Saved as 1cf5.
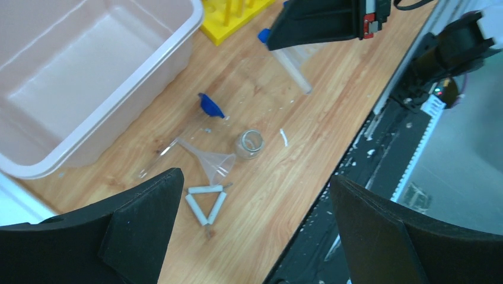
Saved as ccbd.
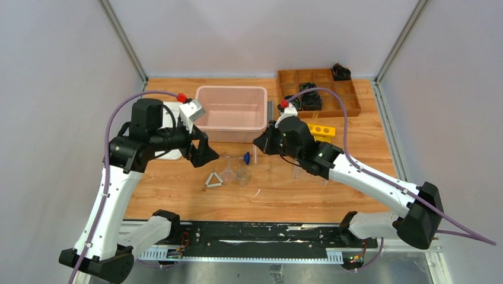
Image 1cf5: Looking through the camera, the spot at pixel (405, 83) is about 531 mm away.
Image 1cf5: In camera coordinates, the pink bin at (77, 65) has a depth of 418 mm.
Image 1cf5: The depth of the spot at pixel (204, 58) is 465 mm.
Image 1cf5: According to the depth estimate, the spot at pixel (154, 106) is 433 mm from the camera.
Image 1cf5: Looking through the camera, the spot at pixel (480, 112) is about 565 mm away.
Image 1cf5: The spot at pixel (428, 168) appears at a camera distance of 511 mm.
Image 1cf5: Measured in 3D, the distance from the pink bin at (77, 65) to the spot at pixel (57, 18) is 70 mm.
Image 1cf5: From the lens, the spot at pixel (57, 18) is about 382 mm away.
